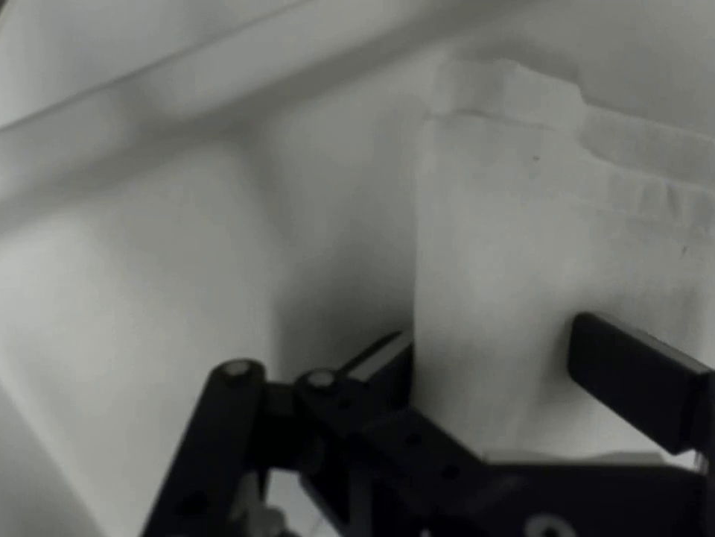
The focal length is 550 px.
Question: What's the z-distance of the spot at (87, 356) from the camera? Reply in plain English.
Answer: The spot at (87, 356) appears at a camera distance of 15.0 centimeters.

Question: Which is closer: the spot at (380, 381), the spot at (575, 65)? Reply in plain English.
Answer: Measured from the camera, the closer of the spot at (380, 381) and the spot at (575, 65) is the spot at (380, 381).

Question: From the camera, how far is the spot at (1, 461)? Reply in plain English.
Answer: From the viewpoint of this photo, the spot at (1, 461) is 14.9 centimeters away.

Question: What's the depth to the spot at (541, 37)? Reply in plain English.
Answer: The z-distance from the camera to the spot at (541, 37) is 14.5 centimeters.

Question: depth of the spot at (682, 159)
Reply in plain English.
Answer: The range from the camera to the spot at (682, 159) is 15.3 centimeters.

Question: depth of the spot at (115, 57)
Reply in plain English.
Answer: The camera is separated from the spot at (115, 57) by 13.6 centimeters.

